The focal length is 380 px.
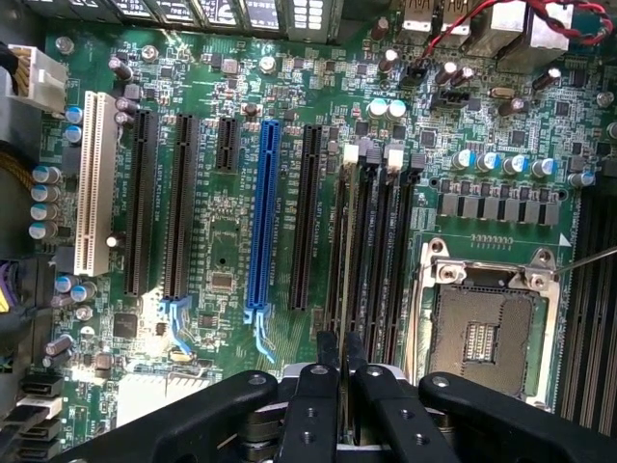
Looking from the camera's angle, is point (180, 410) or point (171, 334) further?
point (171, 334)

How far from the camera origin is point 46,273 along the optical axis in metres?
0.181

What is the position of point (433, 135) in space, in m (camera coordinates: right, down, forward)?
(0.062, -0.050, 0.188)

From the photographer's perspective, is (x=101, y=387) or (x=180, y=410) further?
(x=101, y=387)

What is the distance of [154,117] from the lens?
0.593 ft

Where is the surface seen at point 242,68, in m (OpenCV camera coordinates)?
(-0.032, -0.083, 0.186)

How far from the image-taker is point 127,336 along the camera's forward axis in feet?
0.626

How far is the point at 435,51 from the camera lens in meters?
0.185

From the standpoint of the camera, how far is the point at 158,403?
187mm

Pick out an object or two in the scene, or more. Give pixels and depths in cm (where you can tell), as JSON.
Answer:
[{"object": "ram", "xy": [345, 254]}, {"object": "silver processor socket", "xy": [487, 333], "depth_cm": 19.3}]

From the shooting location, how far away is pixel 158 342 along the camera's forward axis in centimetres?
19.2

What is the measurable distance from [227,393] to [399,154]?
123 mm

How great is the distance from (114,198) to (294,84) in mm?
105

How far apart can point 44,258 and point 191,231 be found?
0.229ft

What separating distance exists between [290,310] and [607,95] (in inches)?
7.52

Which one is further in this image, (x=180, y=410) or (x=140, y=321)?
(x=140, y=321)

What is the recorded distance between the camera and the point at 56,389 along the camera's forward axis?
18.7 cm

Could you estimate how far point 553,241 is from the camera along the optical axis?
192 millimetres
